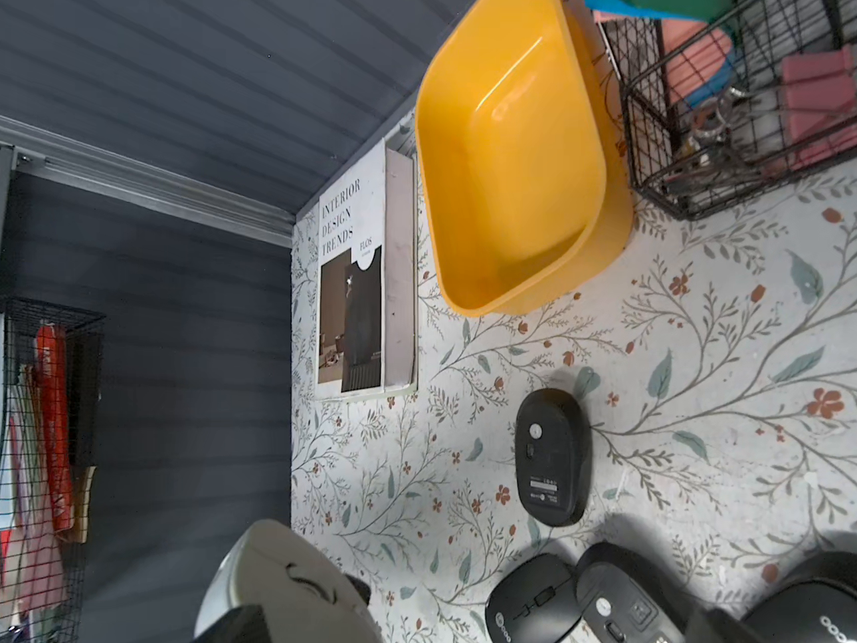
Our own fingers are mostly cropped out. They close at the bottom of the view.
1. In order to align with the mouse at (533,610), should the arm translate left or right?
Right
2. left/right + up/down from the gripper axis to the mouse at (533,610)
Right: 1.5 in, down: 8.5 in
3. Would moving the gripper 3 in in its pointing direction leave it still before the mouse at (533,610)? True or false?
True
